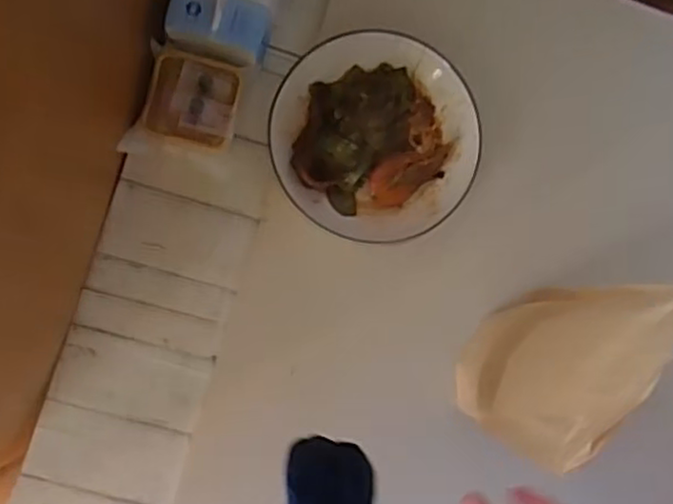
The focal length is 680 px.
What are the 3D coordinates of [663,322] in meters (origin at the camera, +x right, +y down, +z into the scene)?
(0.237, 0.051, 0.490)

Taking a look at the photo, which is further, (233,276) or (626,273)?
(626,273)

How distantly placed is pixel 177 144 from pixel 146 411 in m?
0.264

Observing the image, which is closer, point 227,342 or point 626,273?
point 227,342

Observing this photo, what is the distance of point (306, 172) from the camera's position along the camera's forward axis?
659 millimetres

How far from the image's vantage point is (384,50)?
679 millimetres

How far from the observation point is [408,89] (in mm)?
682

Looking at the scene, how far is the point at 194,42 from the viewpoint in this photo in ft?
2.094

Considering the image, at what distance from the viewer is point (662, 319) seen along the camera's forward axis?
0.493 m

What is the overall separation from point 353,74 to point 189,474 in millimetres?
427

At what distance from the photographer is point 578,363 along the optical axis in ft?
1.695

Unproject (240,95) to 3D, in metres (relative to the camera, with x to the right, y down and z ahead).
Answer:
(-0.093, -0.152, 0.664)

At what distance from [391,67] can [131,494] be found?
49.3 centimetres

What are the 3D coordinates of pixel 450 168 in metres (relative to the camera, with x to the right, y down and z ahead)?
(0.114, -0.083, 0.679)

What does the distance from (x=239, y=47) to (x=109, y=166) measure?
0.167 meters

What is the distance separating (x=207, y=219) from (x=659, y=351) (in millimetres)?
423

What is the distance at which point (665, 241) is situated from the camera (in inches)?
29.79

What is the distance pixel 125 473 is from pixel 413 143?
1.420ft

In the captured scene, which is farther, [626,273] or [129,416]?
[626,273]

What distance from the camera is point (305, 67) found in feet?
2.173

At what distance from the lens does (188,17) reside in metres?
0.630
